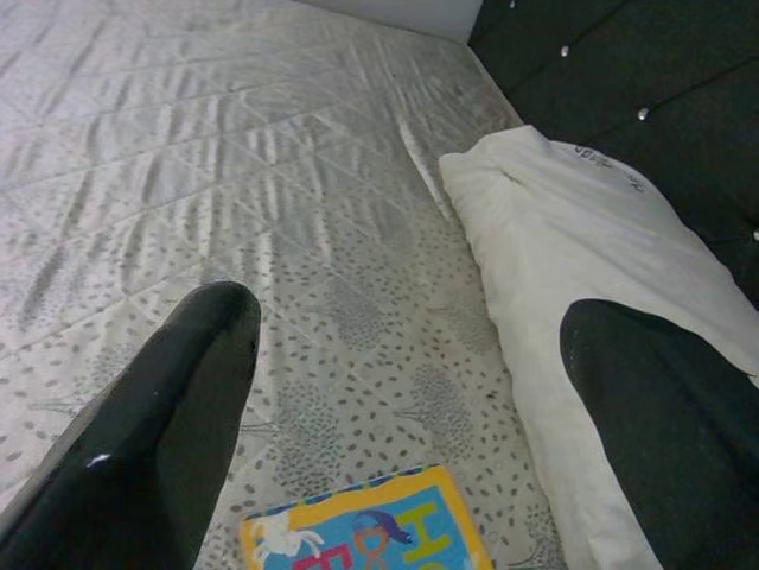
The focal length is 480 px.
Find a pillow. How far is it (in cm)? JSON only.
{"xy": [567, 226], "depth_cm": 54.0}
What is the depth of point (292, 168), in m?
0.68
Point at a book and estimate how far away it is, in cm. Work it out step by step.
Location: (404, 519)
Edge pixels: (246, 517), (470, 517)
Span in the image = 470 - 246 = 224 px
Real span ≈ 18.9 cm
Distance = focal length * real span / span in the image = 480 * 18.9 / 224 = 40.5 cm
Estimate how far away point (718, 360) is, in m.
0.07
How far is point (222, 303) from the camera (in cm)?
8.8
